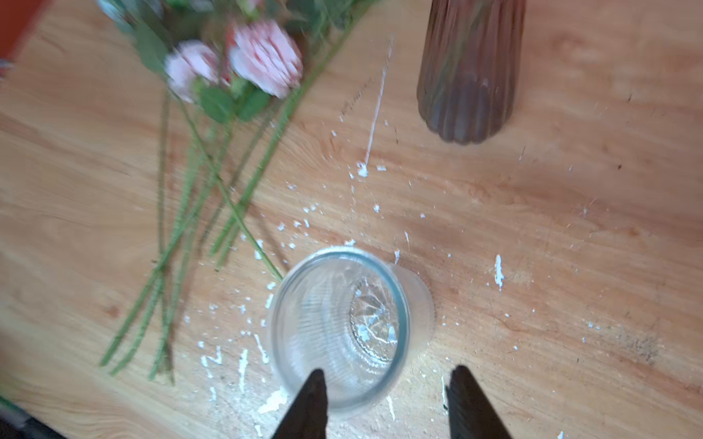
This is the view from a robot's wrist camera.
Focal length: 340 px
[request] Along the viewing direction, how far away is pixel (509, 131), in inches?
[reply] 14.0 inches
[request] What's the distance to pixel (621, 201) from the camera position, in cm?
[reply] 31.5 centimetres
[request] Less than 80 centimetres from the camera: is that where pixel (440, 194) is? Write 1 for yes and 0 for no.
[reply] 1
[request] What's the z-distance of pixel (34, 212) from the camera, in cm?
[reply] 48.0 centimetres
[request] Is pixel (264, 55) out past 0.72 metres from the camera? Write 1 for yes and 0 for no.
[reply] 0
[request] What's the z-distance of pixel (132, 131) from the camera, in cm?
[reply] 47.2 centimetres
